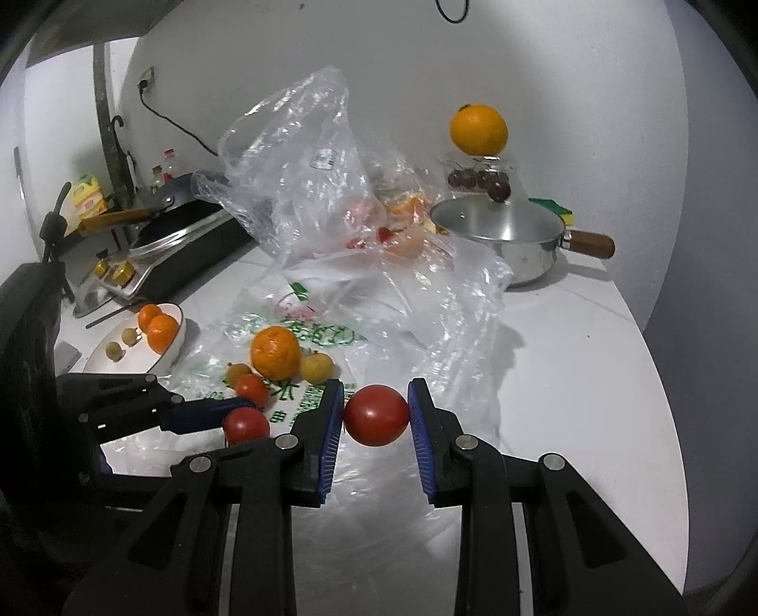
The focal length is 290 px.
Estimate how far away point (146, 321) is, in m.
0.29
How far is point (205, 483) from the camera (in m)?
0.06
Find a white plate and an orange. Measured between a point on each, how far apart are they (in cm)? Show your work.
White plate: at (140, 358), depth ≈ 27.4 cm
Orange: at (275, 347), depth ≈ 21.8 cm
Gap in the image plane ≈ 21.5 cm
Depth gap = 27.4 - 21.8 = 5.6 cm
Distance = √(gap in the image plane² + depth gap²) = √(21.5² + 5.6²) = 22.2 cm
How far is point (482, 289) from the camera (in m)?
0.16
